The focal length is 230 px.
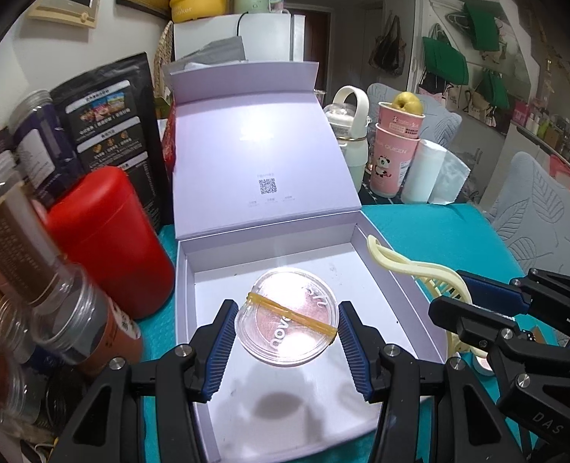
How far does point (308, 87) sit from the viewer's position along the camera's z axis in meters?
0.332

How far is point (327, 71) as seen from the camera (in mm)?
3021

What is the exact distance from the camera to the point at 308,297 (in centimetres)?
11.9

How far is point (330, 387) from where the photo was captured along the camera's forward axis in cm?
17.6

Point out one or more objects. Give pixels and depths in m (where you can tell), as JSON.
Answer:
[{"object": "clip", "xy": [411, 268], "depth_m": 0.114}, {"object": "black pouch", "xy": [115, 132], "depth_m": 0.206}, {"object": "lavender gift box", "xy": [191, 327]}, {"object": "red canister", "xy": [110, 242], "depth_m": 0.160}, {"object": "round clear blush compact", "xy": [286, 322]}]

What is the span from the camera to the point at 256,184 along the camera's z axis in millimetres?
266

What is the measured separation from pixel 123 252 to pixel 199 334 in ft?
0.471

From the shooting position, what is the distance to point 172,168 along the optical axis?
0.259m

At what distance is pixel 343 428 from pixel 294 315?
141mm

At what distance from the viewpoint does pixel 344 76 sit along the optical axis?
2605mm

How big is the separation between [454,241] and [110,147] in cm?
52.0

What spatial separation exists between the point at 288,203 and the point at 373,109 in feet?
2.333

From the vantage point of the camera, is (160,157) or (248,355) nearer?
(248,355)

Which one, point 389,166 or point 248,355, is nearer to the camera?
point 248,355

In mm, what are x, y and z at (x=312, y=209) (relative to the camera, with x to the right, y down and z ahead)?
(32, -26, 268)

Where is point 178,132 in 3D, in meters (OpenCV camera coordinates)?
(-0.145, -0.137, 0.275)

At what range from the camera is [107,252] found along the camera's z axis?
159 millimetres

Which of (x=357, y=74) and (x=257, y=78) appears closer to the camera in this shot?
(x=257, y=78)
